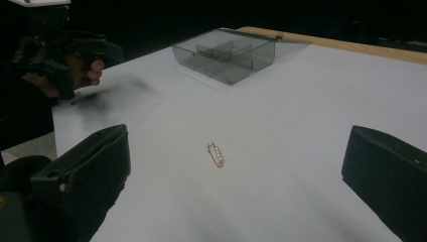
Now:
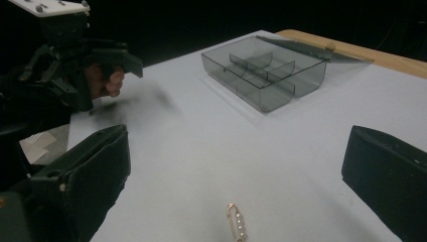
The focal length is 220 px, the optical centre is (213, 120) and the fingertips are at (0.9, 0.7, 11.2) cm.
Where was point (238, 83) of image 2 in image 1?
[206, 63]
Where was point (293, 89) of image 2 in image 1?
[251, 64]
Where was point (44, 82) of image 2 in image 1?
[36, 63]
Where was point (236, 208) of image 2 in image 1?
[214, 145]
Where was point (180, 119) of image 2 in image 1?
[159, 97]
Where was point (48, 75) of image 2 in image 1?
[39, 58]
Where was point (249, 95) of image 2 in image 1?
[216, 74]
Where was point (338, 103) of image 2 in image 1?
[287, 72]
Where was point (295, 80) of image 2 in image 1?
[252, 55]
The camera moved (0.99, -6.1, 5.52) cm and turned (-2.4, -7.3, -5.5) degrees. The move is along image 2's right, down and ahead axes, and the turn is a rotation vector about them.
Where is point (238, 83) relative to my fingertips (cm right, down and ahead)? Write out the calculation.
Match in image 1: (206, 63)
Lens distortion: small
With the camera's turn undone = (206, 63) rotated by (2.4, 7.3, 5.5) degrees = (240, 54)
Shift in y = 54 − 83 = -29 px
Pixels from centre = 54 − 120 = -66 px
Depth = (focal length × move down − pixels from centre × move ahead) ÷ shift = (220 × (-6.1) − (-66) × 5.52) ÷ (-29) = (-1342 − (-364.32)) ÷ (-29) = -977.68 ÷ (-29) = 33.7 cm
Right of the camera = (x − centre x) × depth ÷ focal length = (238 − 213) × 33.7 ÷ 220 = 3.8 cm
Down from the camera = (y − centre y) × depth ÷ focal length = (83 − 120) × 33.7 ÷ 220 = -5.7 cm
From the fingertips = (right, down, depth) − fingertips = (3.8, -5.7, 33.7) − (0.9, 0.7, 11.2) = (2.9, -6.4, 22.5) cm
Would the fingertips close on that exact spot? no
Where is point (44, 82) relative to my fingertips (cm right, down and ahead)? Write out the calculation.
Match in image 1: (36, 63)
Lens distortion: small
With the camera's turn undone = (36, 63) rotated by (2.4, 7.3, 5.5) degrees = (82, 44)
Shift in x = 82 − 44 = 38 px
Pixels from centre = 82 − 213 = -131 px
Depth = (focal length × move right − pixels from centre × move ahead) ÷ shift = (220 × 0.99 − (-131) × 5.52) ÷ 38 = (217.8 − (-723.12)) ÷ 38 = 940.92 ÷ 38 = 24.8 cm
Right of the camera ≈ -19.2 cm
Down from the camera ≈ -4.4 cm
From the fingertips = (right, down, depth) − fingertips = (-19.2, -4.4, 24.8) − (0.9, 0.7, 11.2) = (-20.1, -5.1, 13.6) cm
Would the fingertips close on that exact spot? no
